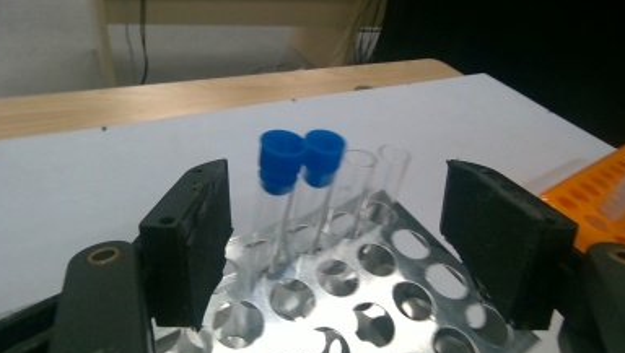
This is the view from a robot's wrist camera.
From where the camera stands, is the surface at column 454, row 270 or the surface at column 607, row 222 closer? The surface at column 454, row 270
From where the camera stands, is the surface at column 334, row 122 or the surface at column 438, row 7 closer? The surface at column 334, row 122
From where the camera stands, is the surface at column 331, row 179 or the surface at column 378, row 209 closer? The surface at column 331, row 179
Give me the depth of the surface at column 598, row 342. ~6.3 centimeters
